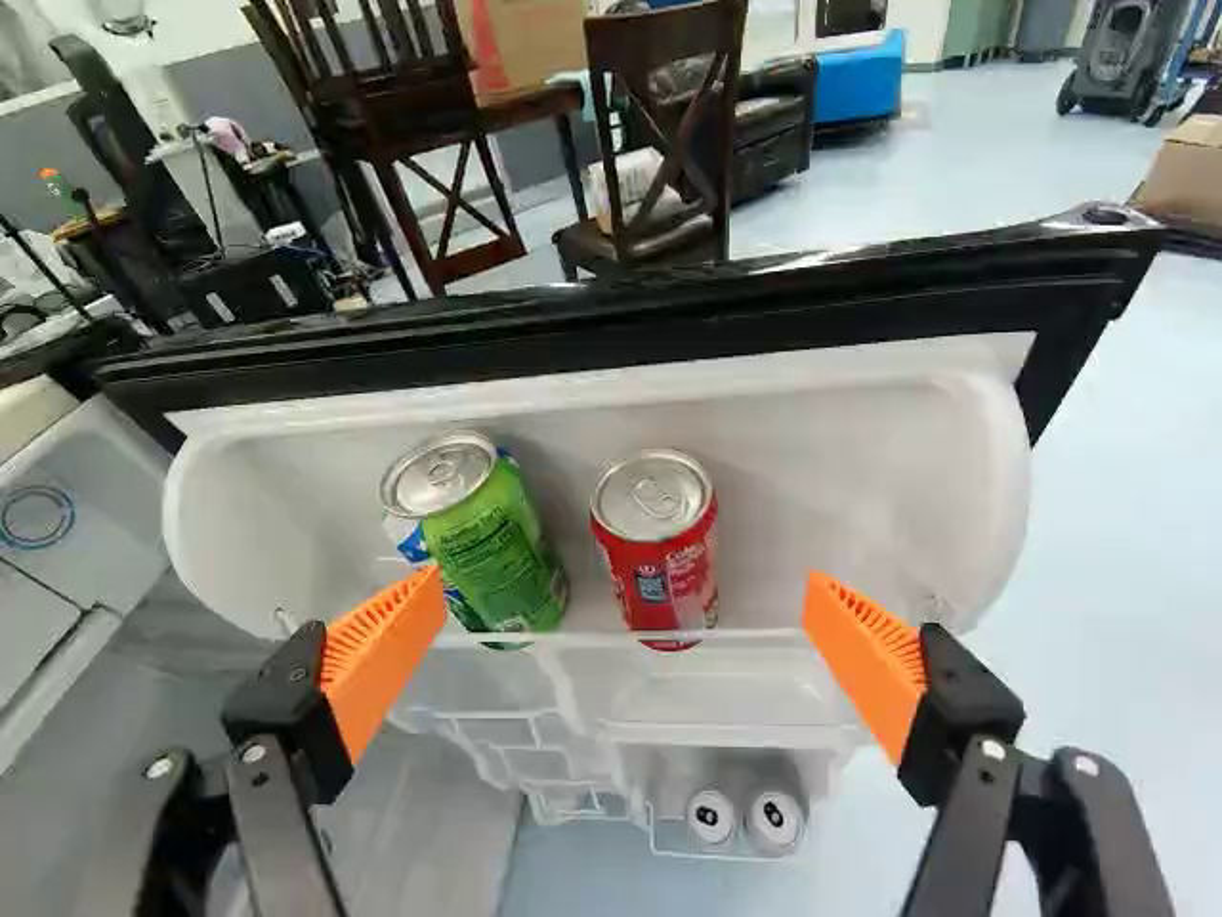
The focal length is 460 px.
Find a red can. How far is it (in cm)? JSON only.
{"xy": [659, 551], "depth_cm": 18.7}
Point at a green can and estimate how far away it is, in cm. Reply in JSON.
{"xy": [499, 558], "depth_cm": 21.0}
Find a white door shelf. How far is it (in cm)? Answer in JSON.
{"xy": [841, 449], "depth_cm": 21.9}
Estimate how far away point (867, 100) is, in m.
2.866
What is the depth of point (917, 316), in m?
0.171
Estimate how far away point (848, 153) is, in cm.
303.8
